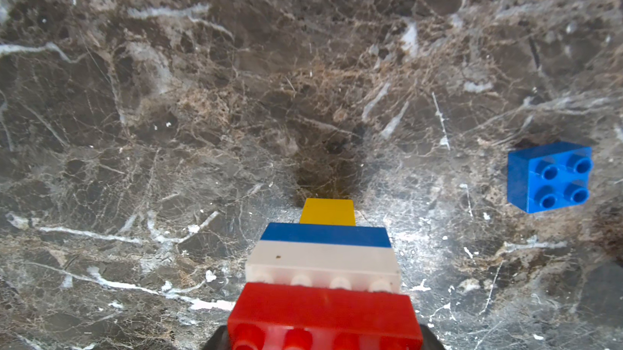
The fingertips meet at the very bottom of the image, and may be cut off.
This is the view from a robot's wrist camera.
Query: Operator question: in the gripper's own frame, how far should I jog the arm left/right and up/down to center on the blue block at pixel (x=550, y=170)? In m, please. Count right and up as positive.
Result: [+0.126, +0.037]
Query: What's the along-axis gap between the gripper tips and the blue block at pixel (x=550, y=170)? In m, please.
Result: 0.069
